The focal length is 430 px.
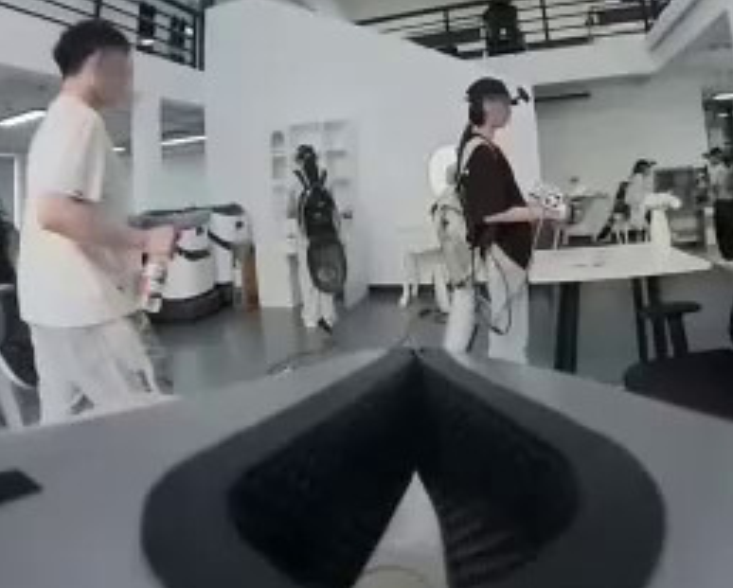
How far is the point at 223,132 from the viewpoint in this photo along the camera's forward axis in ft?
15.292

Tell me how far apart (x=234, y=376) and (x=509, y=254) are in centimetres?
201.9

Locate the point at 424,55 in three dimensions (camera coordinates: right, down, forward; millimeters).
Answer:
(565, -2400, 3830)

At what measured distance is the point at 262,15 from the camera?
4169mm

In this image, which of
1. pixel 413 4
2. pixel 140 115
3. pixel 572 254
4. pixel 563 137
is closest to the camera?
pixel 572 254

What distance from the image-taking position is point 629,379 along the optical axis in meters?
1.280

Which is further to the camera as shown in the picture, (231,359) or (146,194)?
(146,194)

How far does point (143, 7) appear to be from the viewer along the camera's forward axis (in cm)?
389.4

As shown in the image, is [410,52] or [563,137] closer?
[410,52]

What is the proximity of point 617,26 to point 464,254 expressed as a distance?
4.988 meters

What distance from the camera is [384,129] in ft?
13.568

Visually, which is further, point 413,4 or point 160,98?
point 413,4

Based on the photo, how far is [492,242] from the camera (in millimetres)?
1673

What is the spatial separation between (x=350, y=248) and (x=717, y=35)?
4.409 metres

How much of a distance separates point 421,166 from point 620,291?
231.7cm

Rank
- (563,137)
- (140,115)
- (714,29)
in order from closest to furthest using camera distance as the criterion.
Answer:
1. (714,29)
2. (140,115)
3. (563,137)

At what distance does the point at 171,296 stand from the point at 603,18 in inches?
238.97

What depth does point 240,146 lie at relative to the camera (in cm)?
461.7

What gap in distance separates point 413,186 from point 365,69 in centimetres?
134.9

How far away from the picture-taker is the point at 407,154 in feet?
13.632

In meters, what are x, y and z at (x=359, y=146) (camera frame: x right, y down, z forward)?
(-0.096, -1.506, 4.244)

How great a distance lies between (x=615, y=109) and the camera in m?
4.725

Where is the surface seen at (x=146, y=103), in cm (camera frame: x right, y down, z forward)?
(-248.0, -190.2, 413.8)
